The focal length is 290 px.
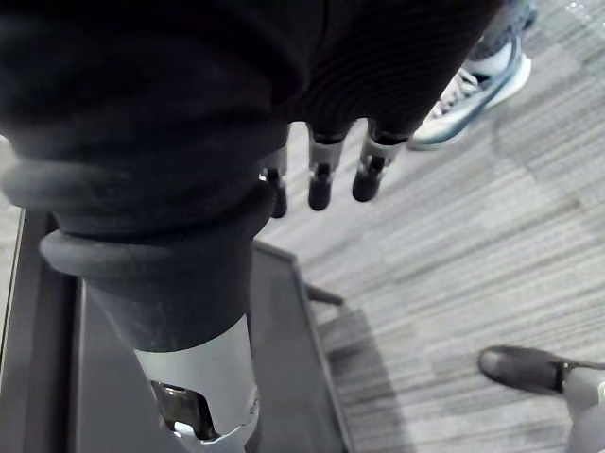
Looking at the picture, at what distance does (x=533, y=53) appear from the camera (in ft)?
1.951

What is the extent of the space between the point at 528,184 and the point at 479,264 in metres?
0.178

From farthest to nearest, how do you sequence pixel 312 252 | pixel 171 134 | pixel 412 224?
pixel 312 252, pixel 412 224, pixel 171 134

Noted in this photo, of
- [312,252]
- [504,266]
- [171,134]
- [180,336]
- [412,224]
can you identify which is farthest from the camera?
[312,252]

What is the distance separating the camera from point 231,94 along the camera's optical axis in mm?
48

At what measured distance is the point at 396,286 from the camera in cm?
65.9

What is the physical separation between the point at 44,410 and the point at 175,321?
0.757 ft

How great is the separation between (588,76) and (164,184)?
2.636 ft

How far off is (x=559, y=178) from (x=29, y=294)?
0.773 m

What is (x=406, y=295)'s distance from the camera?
2.102 ft

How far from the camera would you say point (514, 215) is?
1.819ft

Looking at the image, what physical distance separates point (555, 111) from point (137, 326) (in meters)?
0.772

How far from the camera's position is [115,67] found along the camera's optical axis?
0.038 meters

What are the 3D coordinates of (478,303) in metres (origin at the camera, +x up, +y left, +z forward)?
(-0.128, -0.353, 0.558)

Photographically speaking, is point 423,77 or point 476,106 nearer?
point 423,77

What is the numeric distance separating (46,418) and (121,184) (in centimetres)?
25.4

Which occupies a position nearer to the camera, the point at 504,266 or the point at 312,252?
the point at 504,266

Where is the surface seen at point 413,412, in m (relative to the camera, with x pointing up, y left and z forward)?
(-0.356, -0.237, 0.582)

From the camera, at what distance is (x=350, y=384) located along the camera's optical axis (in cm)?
67.6

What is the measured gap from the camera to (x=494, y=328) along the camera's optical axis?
1.748 feet

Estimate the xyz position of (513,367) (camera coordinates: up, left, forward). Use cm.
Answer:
(-22.5, -37.5, 49.5)

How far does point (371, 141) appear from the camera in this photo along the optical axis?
11.7 centimetres

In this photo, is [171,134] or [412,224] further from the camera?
[412,224]
